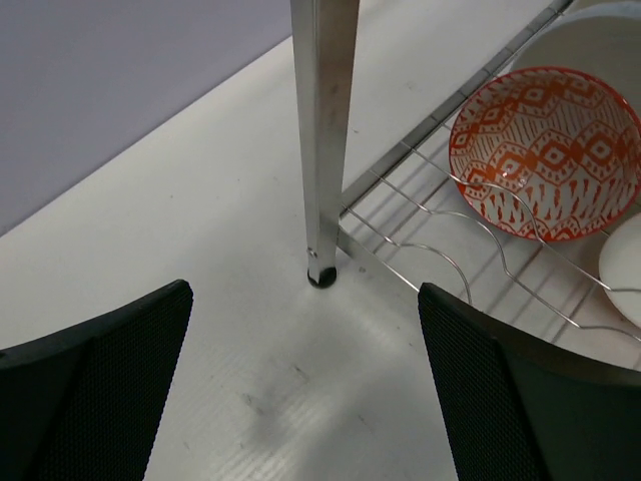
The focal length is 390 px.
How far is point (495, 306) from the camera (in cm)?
30.6
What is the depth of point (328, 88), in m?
0.132
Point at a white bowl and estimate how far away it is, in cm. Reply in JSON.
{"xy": [595, 40], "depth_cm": 27.1}
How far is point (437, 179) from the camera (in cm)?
35.7
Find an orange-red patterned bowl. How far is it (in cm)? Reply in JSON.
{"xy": [546, 134], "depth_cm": 27.6}
